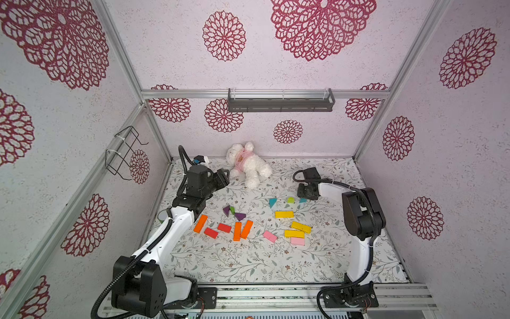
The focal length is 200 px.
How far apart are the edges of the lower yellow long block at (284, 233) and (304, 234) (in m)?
0.093
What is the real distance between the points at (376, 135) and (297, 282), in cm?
87.6
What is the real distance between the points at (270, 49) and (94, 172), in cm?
80.9
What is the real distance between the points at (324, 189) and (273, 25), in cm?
65.1
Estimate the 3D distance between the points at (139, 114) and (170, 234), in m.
0.686
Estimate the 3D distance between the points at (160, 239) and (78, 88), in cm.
56.8
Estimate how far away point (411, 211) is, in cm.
85.8
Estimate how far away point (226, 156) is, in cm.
118.1
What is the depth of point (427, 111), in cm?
76.9
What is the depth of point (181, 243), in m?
0.898
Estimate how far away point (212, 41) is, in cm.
79.5
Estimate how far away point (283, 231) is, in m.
0.939
